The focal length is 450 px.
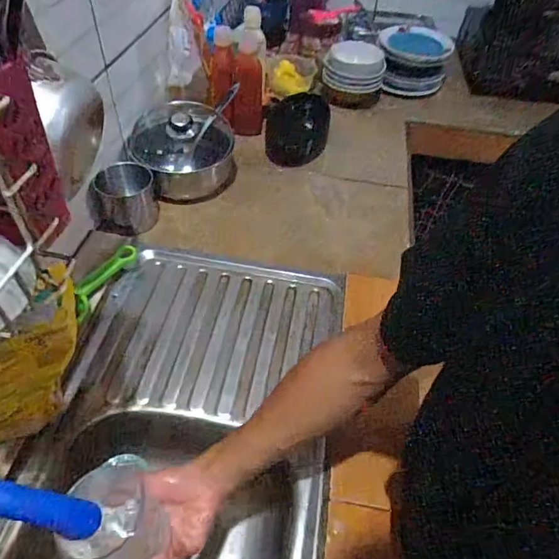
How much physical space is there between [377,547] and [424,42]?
133.9cm

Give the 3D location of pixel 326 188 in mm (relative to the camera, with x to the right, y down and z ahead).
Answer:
(106, -205, 1010)

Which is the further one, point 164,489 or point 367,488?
point 367,488

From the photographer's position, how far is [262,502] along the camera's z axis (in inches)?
26.21

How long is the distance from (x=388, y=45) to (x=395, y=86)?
0.12 metres

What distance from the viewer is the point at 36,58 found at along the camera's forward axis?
51.8 cm

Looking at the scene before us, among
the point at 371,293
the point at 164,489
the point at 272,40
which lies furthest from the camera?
the point at 272,40

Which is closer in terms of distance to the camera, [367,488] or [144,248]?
[367,488]

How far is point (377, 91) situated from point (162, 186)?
71.4 centimetres

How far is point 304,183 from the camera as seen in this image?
40.06 inches

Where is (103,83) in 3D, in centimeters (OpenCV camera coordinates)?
(-32.7, -36.5, 83.3)

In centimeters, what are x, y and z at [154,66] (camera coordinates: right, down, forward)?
(-27.4, -46.6, 98.0)

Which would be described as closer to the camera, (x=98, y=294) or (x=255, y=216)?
(x=98, y=294)

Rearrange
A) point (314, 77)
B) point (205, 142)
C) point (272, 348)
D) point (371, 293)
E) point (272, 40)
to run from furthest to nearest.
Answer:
1. point (272, 40)
2. point (314, 77)
3. point (205, 142)
4. point (371, 293)
5. point (272, 348)

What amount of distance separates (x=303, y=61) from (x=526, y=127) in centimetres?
68.2

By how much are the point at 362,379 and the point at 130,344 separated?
0.44 metres

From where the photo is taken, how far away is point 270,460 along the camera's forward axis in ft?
1.58

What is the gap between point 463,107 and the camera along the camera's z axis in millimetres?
1340

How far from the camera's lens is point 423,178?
1.30 metres

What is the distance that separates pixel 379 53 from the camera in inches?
48.26

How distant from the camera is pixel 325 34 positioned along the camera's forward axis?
1.33 m

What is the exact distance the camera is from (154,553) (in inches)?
18.30

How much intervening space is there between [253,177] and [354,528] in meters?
0.73
